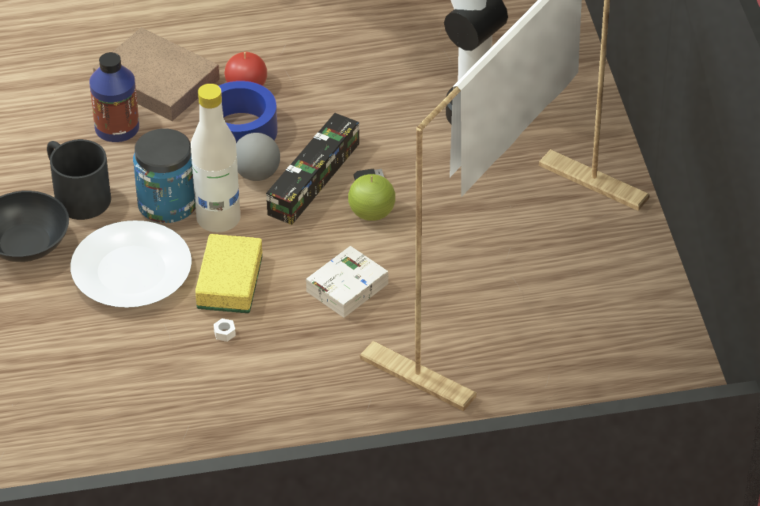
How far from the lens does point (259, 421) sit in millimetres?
3292

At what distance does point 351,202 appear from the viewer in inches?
138.44

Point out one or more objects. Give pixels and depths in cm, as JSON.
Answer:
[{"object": "box", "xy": [347, 281], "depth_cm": 342.6}, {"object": "ball", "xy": [257, 156], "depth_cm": 355.1}]

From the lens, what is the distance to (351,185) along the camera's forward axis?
3.592m

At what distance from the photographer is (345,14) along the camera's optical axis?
384.6cm

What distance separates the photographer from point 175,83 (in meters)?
3.697

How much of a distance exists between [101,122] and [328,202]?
34.4 cm

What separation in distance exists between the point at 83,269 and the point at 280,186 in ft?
0.957

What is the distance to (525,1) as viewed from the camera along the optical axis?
12.682 ft

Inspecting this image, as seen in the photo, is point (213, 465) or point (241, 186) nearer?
point (213, 465)

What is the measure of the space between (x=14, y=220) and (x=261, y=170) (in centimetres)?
34.3

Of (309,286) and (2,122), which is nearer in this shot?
(309,286)

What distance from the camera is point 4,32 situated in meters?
3.822

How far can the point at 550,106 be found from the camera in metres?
3.703

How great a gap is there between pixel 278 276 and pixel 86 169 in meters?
0.326

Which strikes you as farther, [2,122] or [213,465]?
[2,122]

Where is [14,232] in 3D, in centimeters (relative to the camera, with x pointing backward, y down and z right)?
(-352.5, -2.7, -49.6)

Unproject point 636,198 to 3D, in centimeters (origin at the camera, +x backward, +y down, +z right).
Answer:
(-355.3, -7.4, 35.1)
